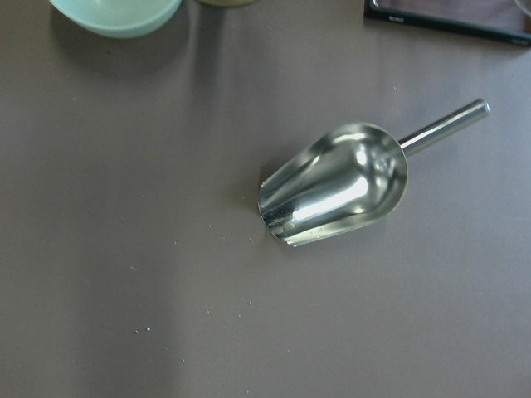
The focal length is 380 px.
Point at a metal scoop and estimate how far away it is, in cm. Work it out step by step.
Position in the image: (345, 182)
Opposite edges: (348, 124), (400, 197)
Span in the image = √((400 - 348)² + (197 - 124)²) = 90 px
True span ≈ 8.7 cm
Depth = focal length · true span / span in the image = 380 · 8.7 / 90 = 36.7 cm
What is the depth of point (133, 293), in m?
0.377
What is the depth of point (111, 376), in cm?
37.0
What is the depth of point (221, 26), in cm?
40.2
